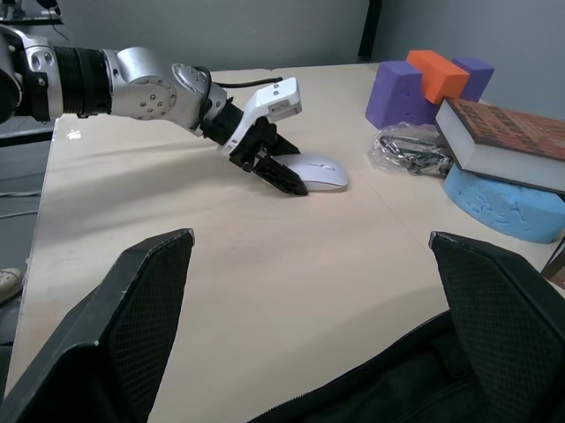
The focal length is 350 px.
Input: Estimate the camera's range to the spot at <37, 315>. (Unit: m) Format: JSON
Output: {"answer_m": 0.260}
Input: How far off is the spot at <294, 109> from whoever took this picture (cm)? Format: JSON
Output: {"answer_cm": 37.0}
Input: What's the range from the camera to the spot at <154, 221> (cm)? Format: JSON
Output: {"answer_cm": 34.5}
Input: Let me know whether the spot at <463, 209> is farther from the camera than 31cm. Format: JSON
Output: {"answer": true}
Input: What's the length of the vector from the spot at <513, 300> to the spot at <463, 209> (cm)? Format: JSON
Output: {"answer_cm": 39.3}
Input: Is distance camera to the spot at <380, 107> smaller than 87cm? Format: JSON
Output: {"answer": true}
